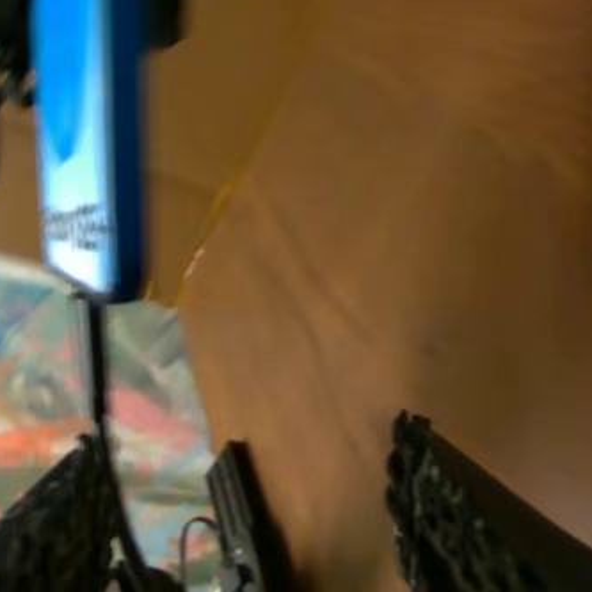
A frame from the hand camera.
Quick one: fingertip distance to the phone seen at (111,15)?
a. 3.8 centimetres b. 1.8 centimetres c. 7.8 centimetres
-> c. 7.8 centimetres
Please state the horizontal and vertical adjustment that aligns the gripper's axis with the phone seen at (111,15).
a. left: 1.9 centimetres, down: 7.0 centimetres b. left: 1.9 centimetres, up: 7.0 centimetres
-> b. left: 1.9 centimetres, up: 7.0 centimetres
